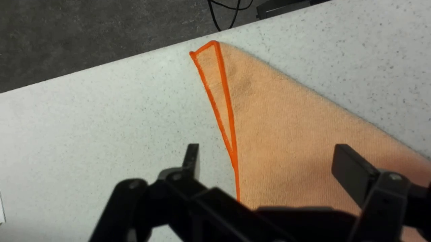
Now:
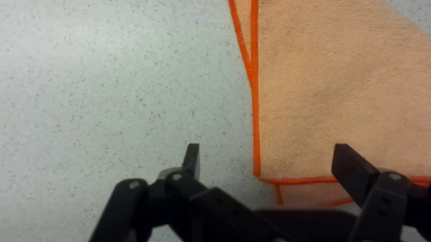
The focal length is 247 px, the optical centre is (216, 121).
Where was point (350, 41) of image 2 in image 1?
[313, 138]
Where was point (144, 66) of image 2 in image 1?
[165, 153]
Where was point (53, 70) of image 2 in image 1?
[117, 154]
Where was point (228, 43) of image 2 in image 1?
[217, 139]
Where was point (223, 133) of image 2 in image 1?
hidden
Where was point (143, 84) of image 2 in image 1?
[166, 165]
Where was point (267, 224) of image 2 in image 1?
on the gripper
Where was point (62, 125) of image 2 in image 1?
hidden
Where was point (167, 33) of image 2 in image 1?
[177, 131]
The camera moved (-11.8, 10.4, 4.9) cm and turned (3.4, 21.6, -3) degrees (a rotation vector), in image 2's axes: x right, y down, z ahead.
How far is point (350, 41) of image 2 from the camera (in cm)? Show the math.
In image 1: (313, 138)
Lens distortion: small
Corrected for the turn = (313, 138) rotated by (-3.4, -21.6, 3) degrees = (214, 154)
Shift in x = 214 - 350 = -136 px
Pixels from centre = 214 - 216 = -2 px
Depth = (focal length * move right - pixels from centre * move ahead) / shift = (247 * (-11.8) - (-2) * 4.9) / (-136) = (-2914.6 - (-9.8)) / (-136) = -2904.8 / (-136) = 21.4 cm
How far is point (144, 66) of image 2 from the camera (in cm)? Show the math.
In image 1: (165, 153)
Lens distortion: small
Corrected for the turn = (165, 153) rotated by (-3.4, -21.6, 3) degrees = (50, 169)
Shift in y = 169 - 66 = 103 px
Pixels from centre = 169 - 121 = 48 px
Depth = (focal length * move down - pixels from centre * move ahead) / shift = (247 * 10.4 - 48 * 4.9) / 103 = (2568.8 - 235.2) / 103 = 2333.6 / 103 = 22.7 cm
